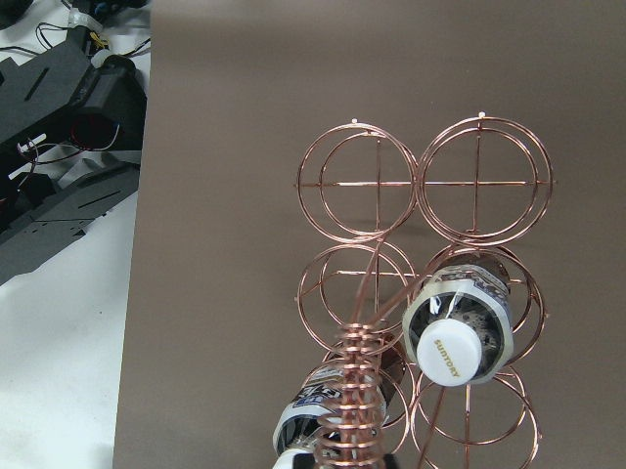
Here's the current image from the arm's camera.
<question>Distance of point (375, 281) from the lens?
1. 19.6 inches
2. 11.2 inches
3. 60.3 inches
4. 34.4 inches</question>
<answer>1</answer>
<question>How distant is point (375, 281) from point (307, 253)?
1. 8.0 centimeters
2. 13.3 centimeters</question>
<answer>1</answer>
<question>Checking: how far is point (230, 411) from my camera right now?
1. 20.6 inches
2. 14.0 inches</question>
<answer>1</answer>
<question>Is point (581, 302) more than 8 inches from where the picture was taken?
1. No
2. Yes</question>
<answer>2</answer>
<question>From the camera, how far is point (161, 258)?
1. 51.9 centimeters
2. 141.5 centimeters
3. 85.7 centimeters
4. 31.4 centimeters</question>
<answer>1</answer>
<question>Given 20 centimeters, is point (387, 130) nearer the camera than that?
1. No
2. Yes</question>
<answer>1</answer>
